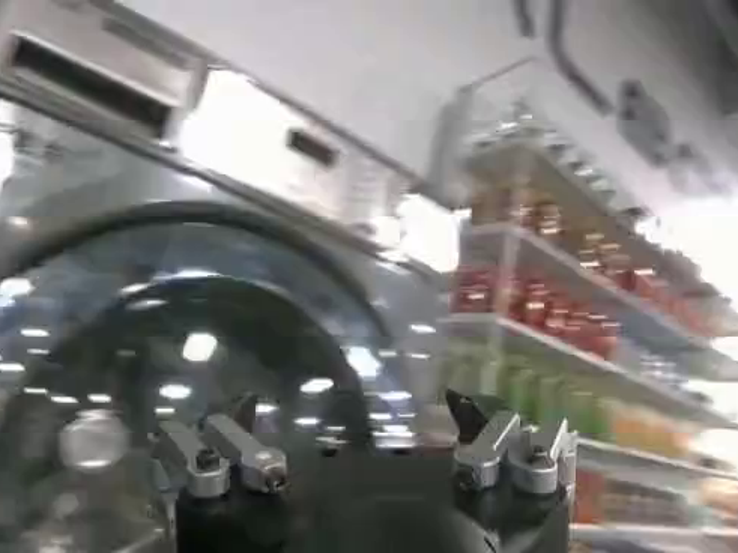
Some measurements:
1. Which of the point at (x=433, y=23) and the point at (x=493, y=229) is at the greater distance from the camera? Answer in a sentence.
As for the point at (x=433, y=23) and the point at (x=493, y=229), the farther away is the point at (x=433, y=23).
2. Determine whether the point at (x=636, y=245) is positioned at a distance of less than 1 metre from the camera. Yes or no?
no
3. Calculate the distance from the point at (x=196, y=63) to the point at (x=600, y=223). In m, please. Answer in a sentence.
The Euclidean distance from the point at (x=196, y=63) to the point at (x=600, y=223) measures 2.13 metres.
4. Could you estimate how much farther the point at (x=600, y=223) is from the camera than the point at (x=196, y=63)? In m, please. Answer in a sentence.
From the camera, the point at (x=600, y=223) is more distant than the point at (x=196, y=63) by 1.76 metres.
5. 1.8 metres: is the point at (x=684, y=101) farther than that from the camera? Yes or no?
yes
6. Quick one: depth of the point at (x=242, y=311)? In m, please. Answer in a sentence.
In camera coordinates, the point at (x=242, y=311) has a depth of 0.55 metres.
